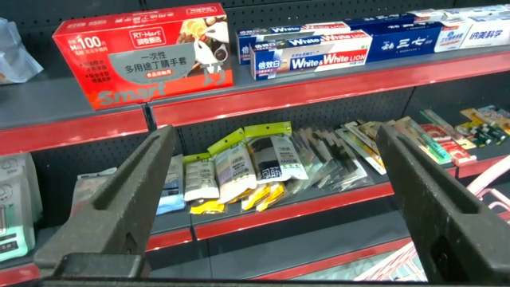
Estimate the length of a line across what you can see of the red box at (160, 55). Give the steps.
Physical span ≈ 22.7 cm
Endpoints: (69, 66), (228, 47)
Span in pixels = √((228 − 69)² + (66 − 47)²) = 160 px
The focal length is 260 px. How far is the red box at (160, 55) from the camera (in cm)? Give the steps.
Depth = focal length × physical span ÷ span in pixels = 260 × 22.7 ÷ 160 = 36.9 cm
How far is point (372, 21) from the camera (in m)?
0.529
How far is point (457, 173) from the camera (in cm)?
82.7
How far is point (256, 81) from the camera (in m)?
0.464
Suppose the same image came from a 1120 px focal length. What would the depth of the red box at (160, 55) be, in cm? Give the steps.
Depth = focal length × physical span ÷ span in pixels = 1120 × 22.7 ÷ 160 = 158.9 cm
